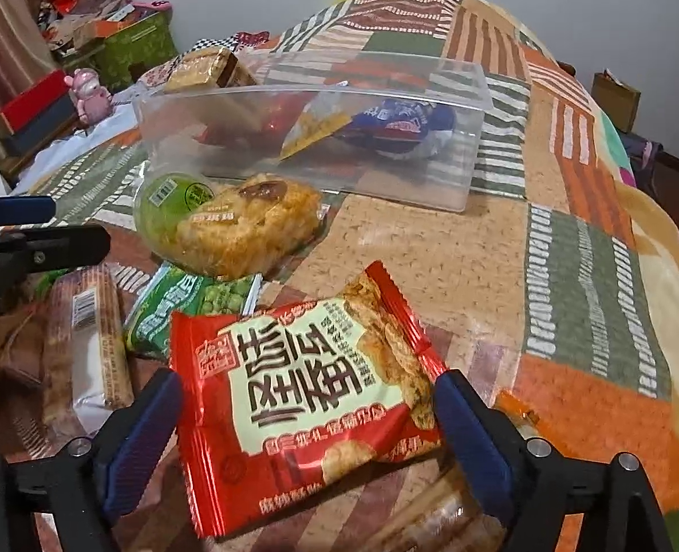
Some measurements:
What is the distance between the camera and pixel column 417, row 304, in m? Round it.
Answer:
0.17
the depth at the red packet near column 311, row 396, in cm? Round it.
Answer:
11
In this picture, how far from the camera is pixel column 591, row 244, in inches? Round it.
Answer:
8
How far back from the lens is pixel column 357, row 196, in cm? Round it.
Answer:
23
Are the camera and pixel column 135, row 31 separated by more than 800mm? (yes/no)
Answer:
Yes.
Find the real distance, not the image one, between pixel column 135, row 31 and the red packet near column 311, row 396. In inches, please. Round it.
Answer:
72
